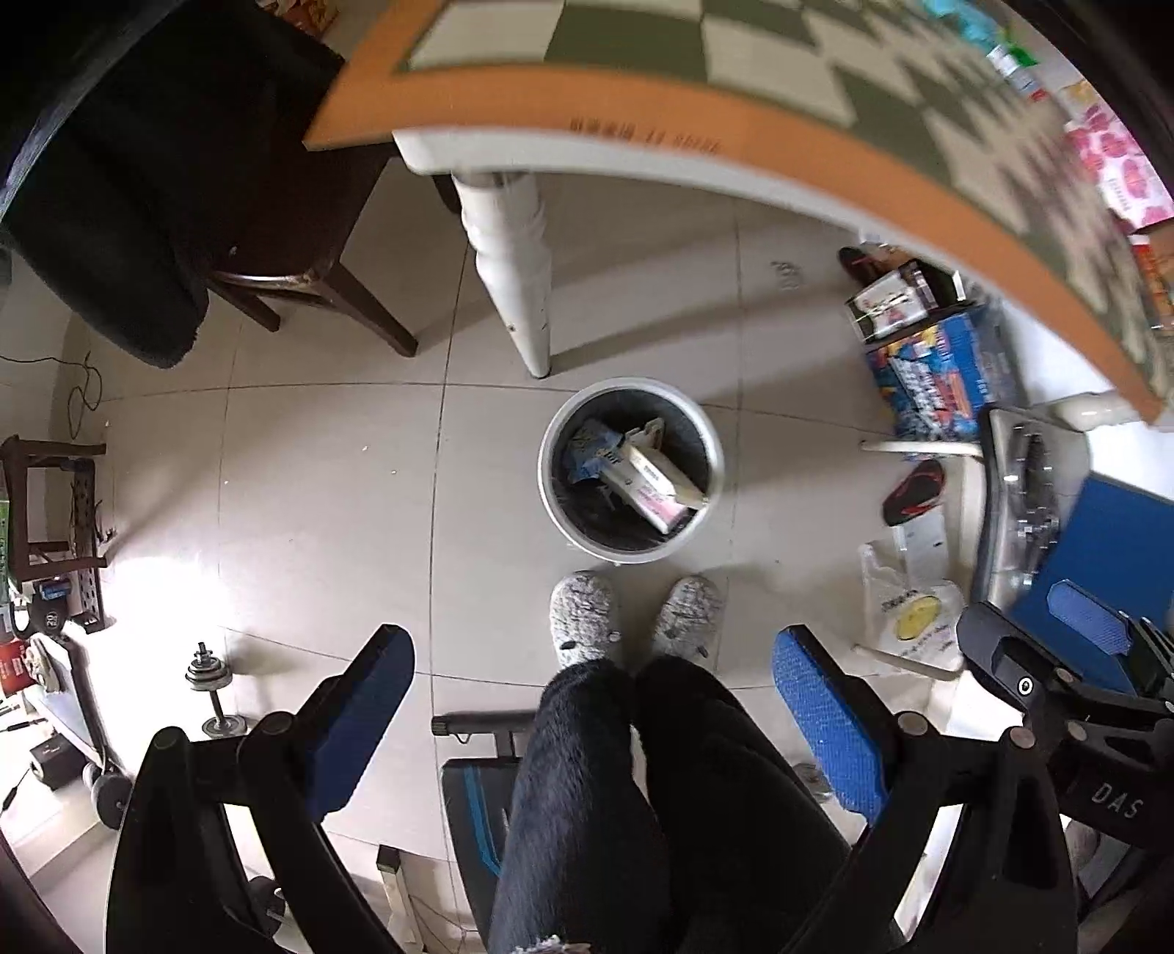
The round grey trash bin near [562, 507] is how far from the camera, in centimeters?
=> The depth of the round grey trash bin near [562, 507] is 59.5 centimeters.
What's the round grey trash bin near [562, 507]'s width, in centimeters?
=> The round grey trash bin near [562, 507] has a width of 24.2 centimeters.
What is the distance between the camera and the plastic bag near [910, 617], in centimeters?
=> The plastic bag near [910, 617] lies at roughly 77.6 centimeters from the camera.
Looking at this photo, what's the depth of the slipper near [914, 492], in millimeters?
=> The z-distance from the camera to the slipper near [914, 492] is 854 millimeters.
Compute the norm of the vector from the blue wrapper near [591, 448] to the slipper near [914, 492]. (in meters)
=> The 3D distance between the blue wrapper near [591, 448] and the slipper near [914, 492] comes to 0.789 meters.
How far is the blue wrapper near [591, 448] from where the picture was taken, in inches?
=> The depth of the blue wrapper near [591, 448] is 24.9 inches.
